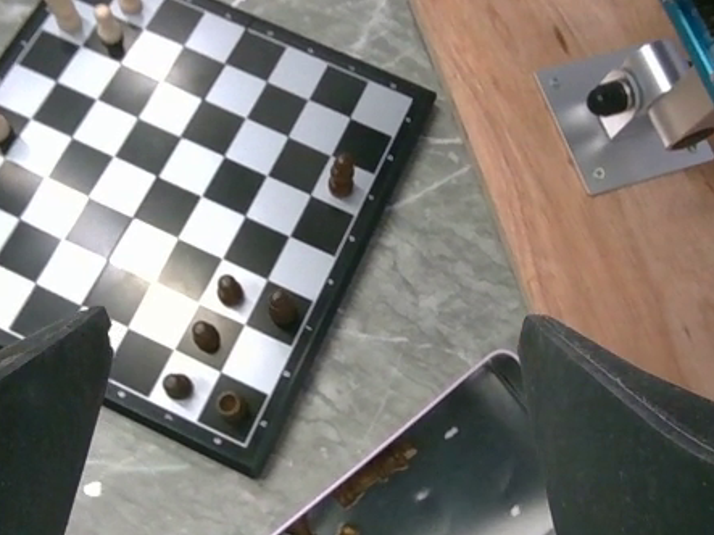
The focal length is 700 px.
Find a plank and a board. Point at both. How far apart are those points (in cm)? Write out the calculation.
Plank: at (651, 261), depth ≈ 46.1 cm
Board: at (149, 192), depth ≈ 45.2 cm
Gap in the image plane ≈ 33.3 cm
Depth gap = 46.1 - 45.2 = 0.9 cm
Distance = √(gap in the image plane² + depth gap²) = √(33.3² + 0.9²) = 33.3 cm
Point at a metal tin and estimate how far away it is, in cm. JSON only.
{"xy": [448, 519], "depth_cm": 41.4}
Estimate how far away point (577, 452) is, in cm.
11.1
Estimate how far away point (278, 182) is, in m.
0.460
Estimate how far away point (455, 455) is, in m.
0.426
